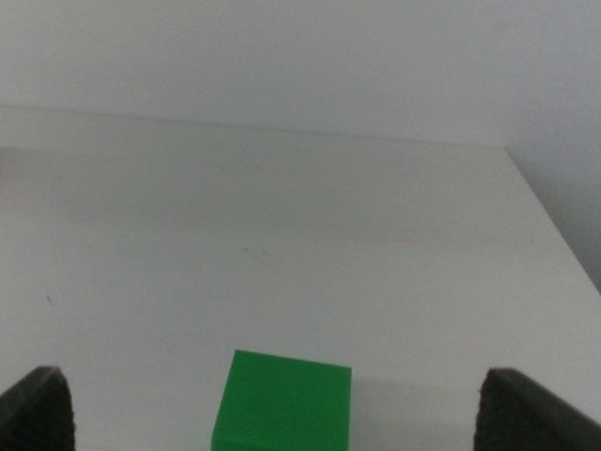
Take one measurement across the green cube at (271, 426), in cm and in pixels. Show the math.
Actual size ≈ 5.0 cm
Edges: (215, 424), (349, 430)
Size in pixels = √((349 - 215)² + (430 - 424)²) = 134 px
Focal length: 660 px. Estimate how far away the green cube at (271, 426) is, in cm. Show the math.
Distance = focal length × actual size / size in pixels = 660 × 5.0 / 134 = 24.6 cm
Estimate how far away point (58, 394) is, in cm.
10.8
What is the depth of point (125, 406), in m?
0.321
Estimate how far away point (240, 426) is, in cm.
24.9
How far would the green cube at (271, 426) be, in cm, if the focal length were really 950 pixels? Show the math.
Distance = focal length × actual size / size in pixels = 950 × 5.0 / 134 = 35.4 cm
